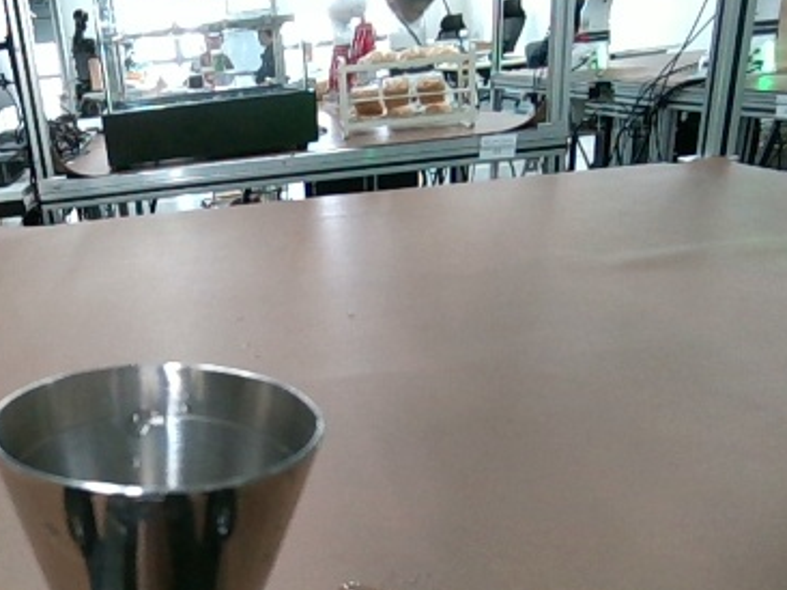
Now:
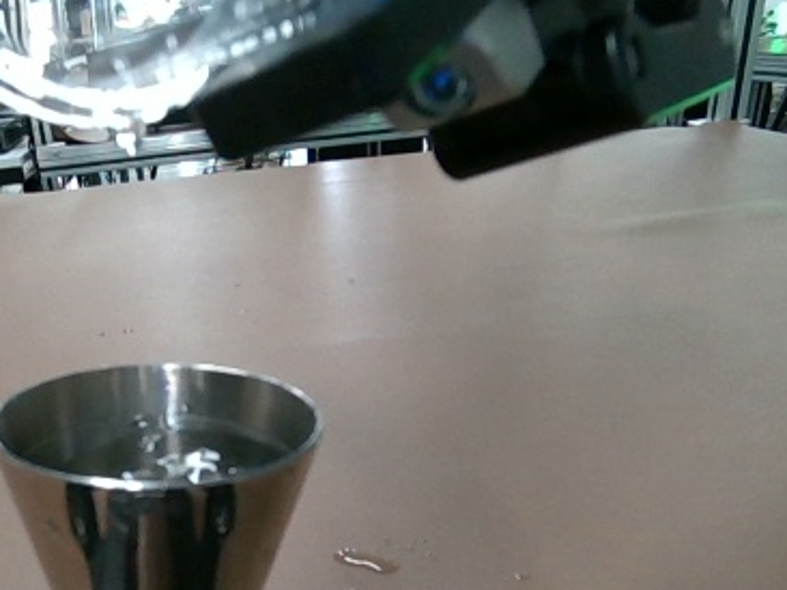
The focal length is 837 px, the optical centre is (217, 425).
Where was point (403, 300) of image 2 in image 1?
[402, 334]
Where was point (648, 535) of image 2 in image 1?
[646, 568]
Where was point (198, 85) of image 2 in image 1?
moved
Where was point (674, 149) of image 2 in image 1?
[665, 185]
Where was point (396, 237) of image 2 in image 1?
[395, 272]
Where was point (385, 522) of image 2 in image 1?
[389, 555]
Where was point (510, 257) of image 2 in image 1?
[507, 291]
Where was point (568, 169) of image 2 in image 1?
[562, 204]
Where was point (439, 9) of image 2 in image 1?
moved
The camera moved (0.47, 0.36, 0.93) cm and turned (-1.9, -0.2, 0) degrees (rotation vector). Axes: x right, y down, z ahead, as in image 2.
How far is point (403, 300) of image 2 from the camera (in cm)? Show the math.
Same point in image 1: (402, 334)
Lens distortion: small
Without the rotation = (402, 334) rotated by (1.9, 0.2, 0) degrees = (406, 306)
Parallax in y = 306 - 300 = 6 px, too small to triangulate
Depth ~ 66.2 cm
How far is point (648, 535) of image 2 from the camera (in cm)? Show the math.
Same point in image 1: (646, 568)
Lens distortion: small
Without the rotation = (646, 568) rotated by (1.9, 0.2, 0) degrees = (647, 540)
Parallax in y = 540 - 535 = 5 px, too small to triangulate
Depth ~ 35.6 cm
